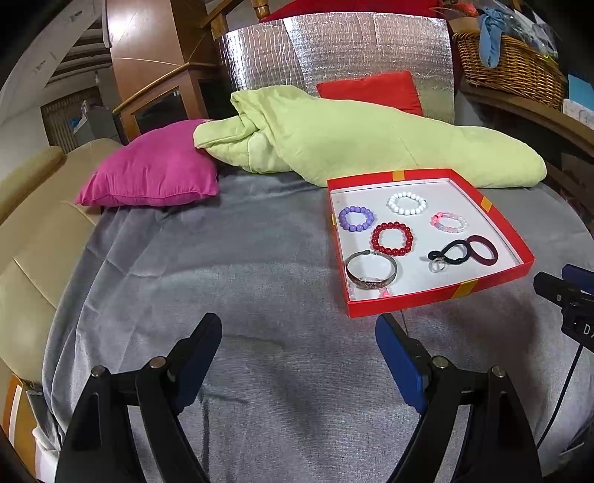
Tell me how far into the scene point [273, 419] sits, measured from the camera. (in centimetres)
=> 16.0
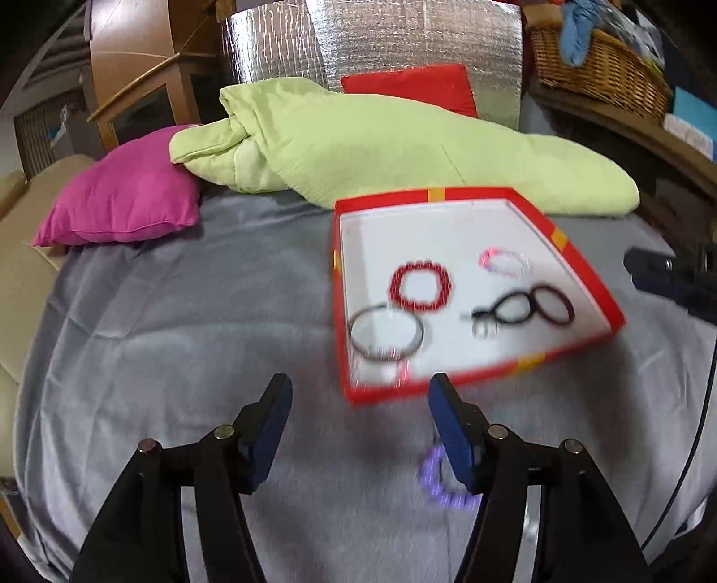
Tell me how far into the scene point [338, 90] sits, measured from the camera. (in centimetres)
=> 69.6
